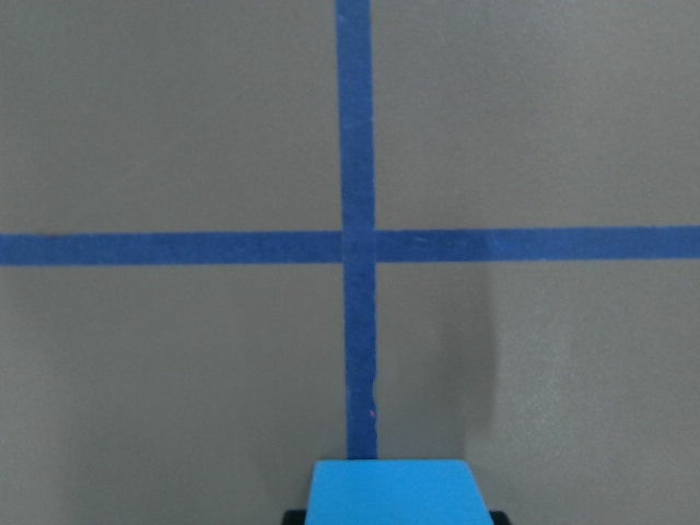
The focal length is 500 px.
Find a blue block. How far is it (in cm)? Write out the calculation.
Position in the image: (395, 491)
Opposite edges: (311, 492), (479, 492)
Span in the image = 479 - 311 = 168 px
True span ≈ 4.8 cm
Distance from the camera = focal length × true span / span in the image = 500 × 4.8 / 168 = 14.3 cm
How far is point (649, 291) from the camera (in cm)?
15.5
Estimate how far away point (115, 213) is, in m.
0.156
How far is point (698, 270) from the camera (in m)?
0.154
